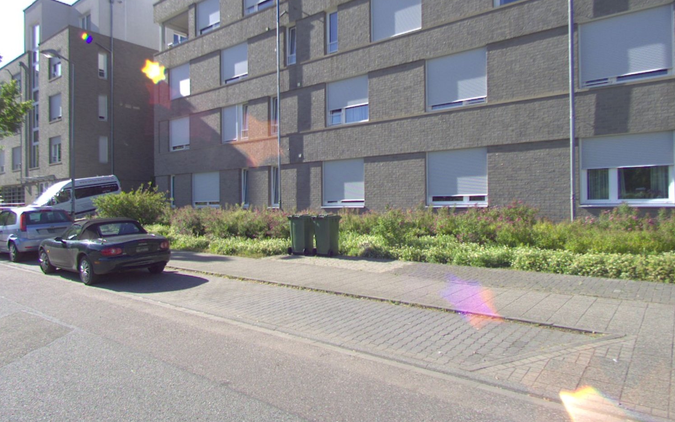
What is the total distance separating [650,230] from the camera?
382 inches

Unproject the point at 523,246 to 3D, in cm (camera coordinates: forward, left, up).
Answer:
(1061, -422, -79)

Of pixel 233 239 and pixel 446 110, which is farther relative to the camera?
pixel 446 110

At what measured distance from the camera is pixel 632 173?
40.3 ft

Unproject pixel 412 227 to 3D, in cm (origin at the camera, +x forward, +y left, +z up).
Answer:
(1159, -189, -41)

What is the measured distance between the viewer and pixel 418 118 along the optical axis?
15.5m

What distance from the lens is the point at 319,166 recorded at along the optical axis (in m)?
18.2

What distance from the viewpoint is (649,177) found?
15047 mm

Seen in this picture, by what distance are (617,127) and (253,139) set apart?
13.8 metres

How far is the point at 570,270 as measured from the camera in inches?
350

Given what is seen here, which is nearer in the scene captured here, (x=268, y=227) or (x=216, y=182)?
(x=268, y=227)

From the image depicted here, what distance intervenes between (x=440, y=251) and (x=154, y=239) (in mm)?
6276

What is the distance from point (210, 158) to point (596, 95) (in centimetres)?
1656

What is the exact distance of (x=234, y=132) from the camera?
21447mm

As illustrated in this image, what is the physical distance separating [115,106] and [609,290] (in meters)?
31.7

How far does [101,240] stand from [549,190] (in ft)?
38.3

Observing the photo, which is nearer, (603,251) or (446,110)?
(603,251)

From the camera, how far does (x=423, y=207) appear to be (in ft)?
47.1

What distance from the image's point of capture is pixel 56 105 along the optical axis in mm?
29395

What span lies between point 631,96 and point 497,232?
4.92 metres

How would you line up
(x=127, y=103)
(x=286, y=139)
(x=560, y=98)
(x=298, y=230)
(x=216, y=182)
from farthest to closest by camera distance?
(x=127, y=103), (x=216, y=182), (x=286, y=139), (x=560, y=98), (x=298, y=230)

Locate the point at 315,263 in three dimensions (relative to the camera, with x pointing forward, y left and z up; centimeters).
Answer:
(1025, 52, -116)

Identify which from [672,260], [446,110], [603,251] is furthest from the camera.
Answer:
[446,110]
